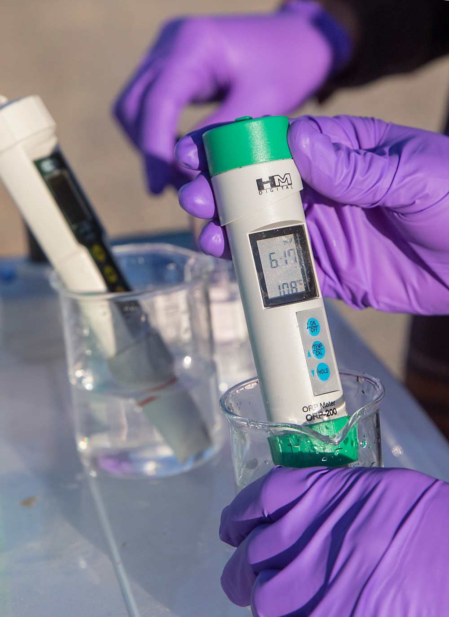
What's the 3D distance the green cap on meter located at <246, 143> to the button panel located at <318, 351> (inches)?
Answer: 3.6 inches
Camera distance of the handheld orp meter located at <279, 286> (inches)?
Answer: 15.5 inches
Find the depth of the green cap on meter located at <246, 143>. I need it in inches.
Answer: 15.1 inches
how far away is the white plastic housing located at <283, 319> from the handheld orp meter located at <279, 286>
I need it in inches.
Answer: 0.6 inches
